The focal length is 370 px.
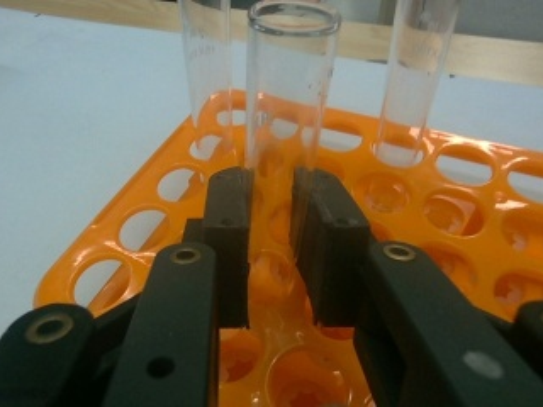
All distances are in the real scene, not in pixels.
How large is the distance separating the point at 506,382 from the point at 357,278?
36 millimetres

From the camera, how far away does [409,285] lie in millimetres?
67

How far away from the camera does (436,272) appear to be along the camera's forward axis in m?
0.07

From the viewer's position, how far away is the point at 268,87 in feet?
0.24

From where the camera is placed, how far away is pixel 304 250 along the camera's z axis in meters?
0.09

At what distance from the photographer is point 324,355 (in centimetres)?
8.6

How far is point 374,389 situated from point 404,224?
0.187 feet

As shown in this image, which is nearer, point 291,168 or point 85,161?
point 291,168

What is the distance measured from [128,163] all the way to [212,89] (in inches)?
4.29

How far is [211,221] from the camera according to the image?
81mm

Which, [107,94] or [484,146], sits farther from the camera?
[107,94]

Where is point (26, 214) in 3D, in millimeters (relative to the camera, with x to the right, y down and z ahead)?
(-133, 6, 188)

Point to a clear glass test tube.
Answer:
[291,94]

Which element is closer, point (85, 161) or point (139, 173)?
point (139, 173)

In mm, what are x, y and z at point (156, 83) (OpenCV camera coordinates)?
(-84, -88, 264)

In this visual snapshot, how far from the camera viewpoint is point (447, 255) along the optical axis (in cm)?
11.3

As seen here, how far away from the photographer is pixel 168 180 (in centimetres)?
14.4

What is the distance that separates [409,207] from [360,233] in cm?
5.0
